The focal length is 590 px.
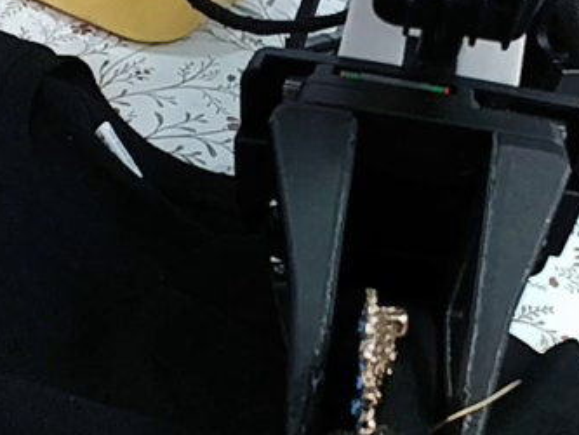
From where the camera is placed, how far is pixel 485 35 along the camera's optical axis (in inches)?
4.53

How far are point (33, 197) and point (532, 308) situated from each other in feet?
0.810

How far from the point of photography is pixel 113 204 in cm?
24.4

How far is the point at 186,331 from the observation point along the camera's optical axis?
0.701 ft

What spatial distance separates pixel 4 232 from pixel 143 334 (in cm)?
7.0

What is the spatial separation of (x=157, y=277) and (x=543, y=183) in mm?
151

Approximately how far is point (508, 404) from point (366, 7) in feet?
0.570

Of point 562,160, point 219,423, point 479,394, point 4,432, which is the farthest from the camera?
point 219,423

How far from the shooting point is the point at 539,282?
0.309m

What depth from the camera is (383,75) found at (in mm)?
156

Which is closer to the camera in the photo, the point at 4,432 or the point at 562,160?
the point at 562,160

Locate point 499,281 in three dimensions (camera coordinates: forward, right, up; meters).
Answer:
(0.118, 0.043, -0.014)

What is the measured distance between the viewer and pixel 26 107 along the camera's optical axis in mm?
263

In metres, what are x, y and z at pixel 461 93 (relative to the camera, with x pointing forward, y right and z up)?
(0.150, 0.045, 0.033)

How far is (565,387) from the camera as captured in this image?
0.246m

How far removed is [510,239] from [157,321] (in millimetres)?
136

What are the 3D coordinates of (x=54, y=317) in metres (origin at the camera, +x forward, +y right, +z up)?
(0.199, -0.083, -0.036)

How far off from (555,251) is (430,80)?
0.065m

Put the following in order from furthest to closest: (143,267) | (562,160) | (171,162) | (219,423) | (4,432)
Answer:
1. (171,162)
2. (143,267)
3. (219,423)
4. (4,432)
5. (562,160)

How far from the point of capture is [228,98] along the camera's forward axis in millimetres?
346

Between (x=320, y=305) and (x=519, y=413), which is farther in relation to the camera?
(x=519, y=413)

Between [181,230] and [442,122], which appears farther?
[181,230]

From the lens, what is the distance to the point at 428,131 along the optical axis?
0.140 meters
